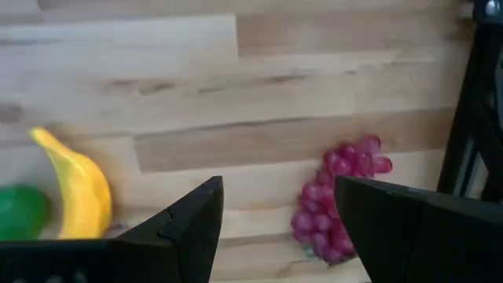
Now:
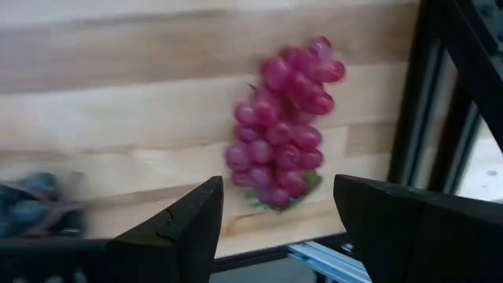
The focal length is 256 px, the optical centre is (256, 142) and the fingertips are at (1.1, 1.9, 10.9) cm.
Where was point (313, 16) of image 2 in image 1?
[367, 120]
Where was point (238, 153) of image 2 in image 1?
[303, 219]
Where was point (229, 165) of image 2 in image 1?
[292, 224]
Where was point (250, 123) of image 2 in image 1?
[314, 200]
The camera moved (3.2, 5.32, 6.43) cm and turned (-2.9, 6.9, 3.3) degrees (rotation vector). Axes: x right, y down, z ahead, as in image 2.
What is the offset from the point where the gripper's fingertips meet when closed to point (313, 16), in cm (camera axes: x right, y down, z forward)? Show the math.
Match in image 1: (367, 120)
Lens distortion: small
Corrected for the turn = (367, 120) rotated by (2.9, -6.9, -3.3) degrees = (331, 103)
Shift in y = 103 - 16 = 87 px
Pixels from centre = 103 - 142 = -39 px
Depth = (focal length * move down - pixels from centre * move ahead) / shift = (256 * 5.32 - (-39) * 6.43) / 87 = (1361.92 - (-250.77)) / 87 = 1612.69 / 87 = 18.5 cm
Right of the camera = (x - centre x) * depth / focal length = (313 - 256) * 18.5 / 256 = 4.1 cm
Down from the camera = (y - centre y) * depth / focal length = (16 - 142) * 18.5 / 256 = -9.1 cm
Offset = (right, down, depth) - fingertips = (4.1, -9.1, 18.5) - (1.1, 1.9, 10.9) = (3.0, -11.0, 7.6) cm
Would the fingertips close on that exact spot? no
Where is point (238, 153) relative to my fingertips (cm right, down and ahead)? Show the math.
Match in image 1: (303, 219)
Lens distortion: small
Corrected for the turn = (303, 219) rotated by (2.9, -6.9, -3.3) degrees = (275, 202)
Shift in y = 202 - 153 = 49 px
Pixels from centre = 202 - 142 = 60 px
Depth = (focal length * move down - pixels from centre * move ahead) / shift = (256 * 5.32 - 60 * 6.43) / 49 = (1361.92 - 385.8) / 49 = 976.12 / 49 = 19.9 cm
Right of the camera = (x - centre x) * depth / focal length = (238 - 256) * 19.9 / 256 = -1.4 cm
Down from the camera = (y - centre y) * depth / focal length = (153 - 142) * 19.9 / 256 = 0.9 cm
Offset = (right, down, depth) - fingertips = (-1.4, 0.9, 19.9) - (1.1, 1.9, 10.9) = (-2.5, -1.0, 9.0) cm
Would the fingertips close on that exact spot? no
